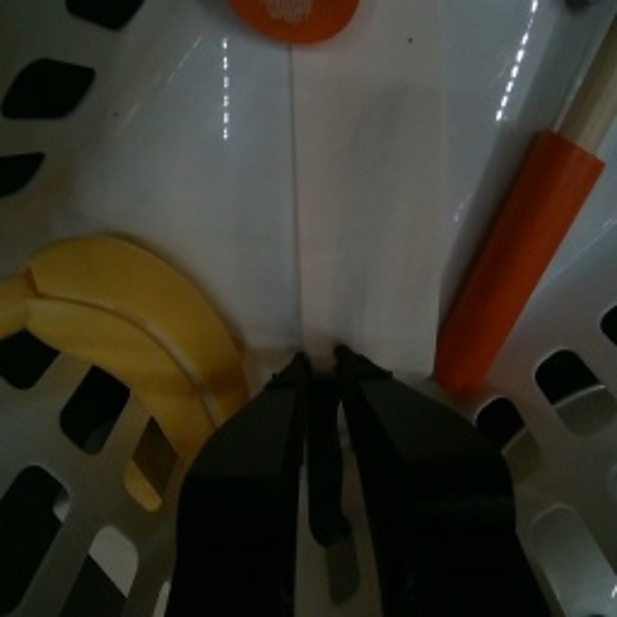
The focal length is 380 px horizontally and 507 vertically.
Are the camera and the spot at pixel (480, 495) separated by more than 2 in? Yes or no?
Yes.

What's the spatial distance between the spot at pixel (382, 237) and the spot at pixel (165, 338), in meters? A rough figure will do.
0.08

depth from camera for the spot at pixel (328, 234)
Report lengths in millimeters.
130

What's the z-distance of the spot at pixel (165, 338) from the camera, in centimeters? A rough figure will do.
12

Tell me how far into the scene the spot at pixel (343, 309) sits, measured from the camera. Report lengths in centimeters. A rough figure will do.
14

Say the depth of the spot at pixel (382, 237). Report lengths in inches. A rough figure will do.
5

